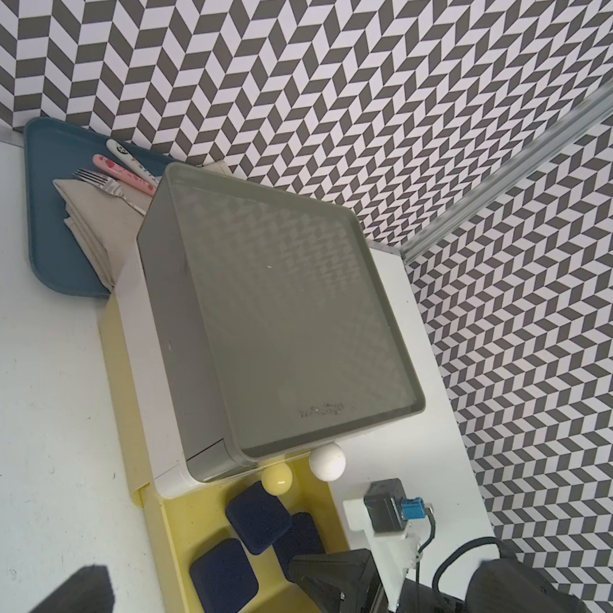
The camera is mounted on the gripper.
Prompt: What vertical offset, in the gripper frame, lies between the dark blue tray near column 59, row 226 and the gripper's approach axis?
Response: up by 1.6 centimeters

Prompt: What advance is still needed to bring the fingertips level with the dark blue tray near column 59, row 226?
Response: around 37.6 centimeters

Prompt: State the lateral offset of the dark blue tray near column 59, row 226 with respect to the gripper tips.
Response: left by 23.7 centimeters

